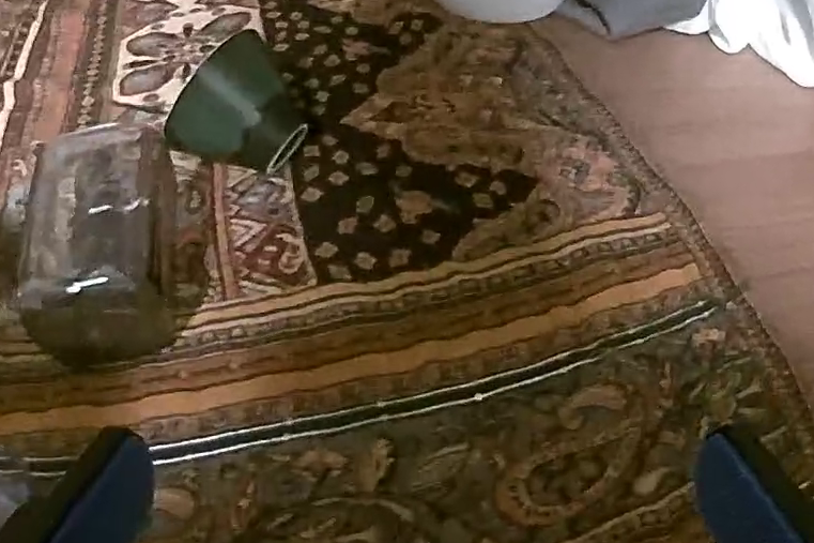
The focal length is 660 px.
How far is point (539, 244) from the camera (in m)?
0.303
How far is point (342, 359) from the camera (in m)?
0.264
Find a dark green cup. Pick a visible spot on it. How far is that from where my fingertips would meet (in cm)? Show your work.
Where the fingertips would meet: pixel (426, 420), depth ≈ 12.9 cm
Dark green cup: pixel (237, 111), depth ≈ 30.3 cm
Forward = object depth - fingertip depth = 30.3 - 12.9 = 17.4 cm
Right of the fingertips ≈ -8.8 cm
Down from the fingertips ≈ -9.7 cm
Distance = sqrt(forward^2 + right^2 + down^2) = sqrt(17.4^2 + (-8.8)^2 + (-9.7)^2) = 21.8 cm
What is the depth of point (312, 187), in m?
0.328
